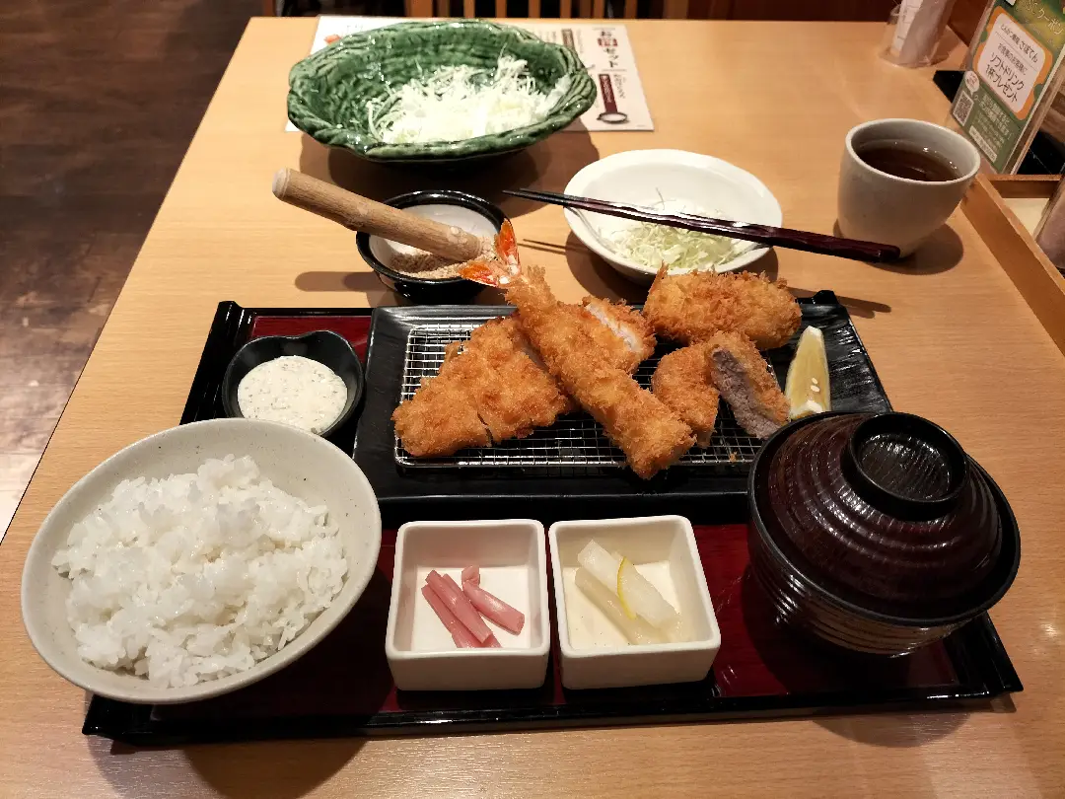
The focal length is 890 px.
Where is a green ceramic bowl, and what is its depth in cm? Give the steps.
Pixel: (408, 57)
Opposite edges: (289, 94), (589, 77)
Size in pixels = sqrt((589 - 289)^2 + (94 - 77)^2) = 300 px
Physical size: about 21.1 cm
Distance from the camera = focal length * physical size / size in pixels = 890 * 21.1 / 300 = 62.6 cm
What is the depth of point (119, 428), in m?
0.452
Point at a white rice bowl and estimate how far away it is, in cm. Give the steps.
Pixel: (198, 559)
Opposite edges: (29, 629), (371, 489)
Size in pixels = sqrt((371 - 29)^2 + (629 - 489)^2) = 370 px
Physical size: about 14.6 cm
Distance from the camera = focal length * physical size / size in pixels = 890 * 14.6 / 370 = 35.1 cm
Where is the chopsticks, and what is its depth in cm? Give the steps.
Pixel: (723, 227)
Opposite edges: (503, 191), (899, 255)
Size in pixels = sqrt((899 - 503)^2 + (255 - 191)^2) = 401 px
Physical size: about 23.3 cm
Distance from the camera = focal length * physical size / size in pixels = 890 * 23.3 / 401 = 51.7 cm
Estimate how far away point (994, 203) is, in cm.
56.5
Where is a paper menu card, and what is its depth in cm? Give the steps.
Pixel: (577, 38)
Opposite edges: (319, 19), (641, 87)
Size in pixels = sqrt((641 - 319)^2 + (87 - 19)^2) = 329 px
Physical size: about 26.6 cm
Distance from the camera = focal length * physical size / size in pixels = 890 * 26.6 / 329 = 72.0 cm
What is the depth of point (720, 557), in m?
0.409
